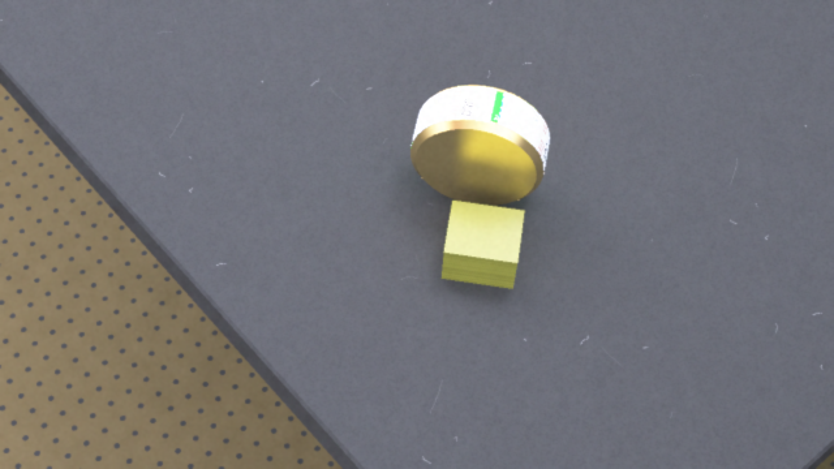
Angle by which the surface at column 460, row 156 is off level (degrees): 90 deg
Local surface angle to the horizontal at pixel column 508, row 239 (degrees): 0 deg
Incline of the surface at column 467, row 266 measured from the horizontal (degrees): 90 deg
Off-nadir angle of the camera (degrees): 34 deg
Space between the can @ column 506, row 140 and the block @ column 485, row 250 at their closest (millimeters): 16 mm
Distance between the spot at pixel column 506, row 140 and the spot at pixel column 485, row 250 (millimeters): 69 mm
